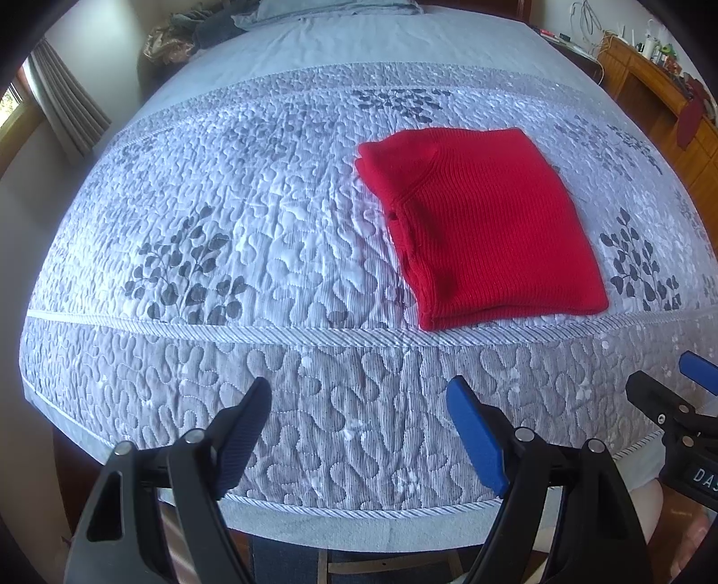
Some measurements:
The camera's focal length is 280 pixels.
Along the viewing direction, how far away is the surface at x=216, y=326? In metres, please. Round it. About 0.25 m.
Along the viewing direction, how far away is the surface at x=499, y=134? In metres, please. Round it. About 0.31 m.
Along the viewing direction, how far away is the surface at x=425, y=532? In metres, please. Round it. About 0.18 m.
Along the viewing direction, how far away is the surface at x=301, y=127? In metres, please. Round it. About 0.39 m.
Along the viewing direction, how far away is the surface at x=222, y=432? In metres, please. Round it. About 0.08 m.
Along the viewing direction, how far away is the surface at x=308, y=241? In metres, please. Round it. About 0.29 m.
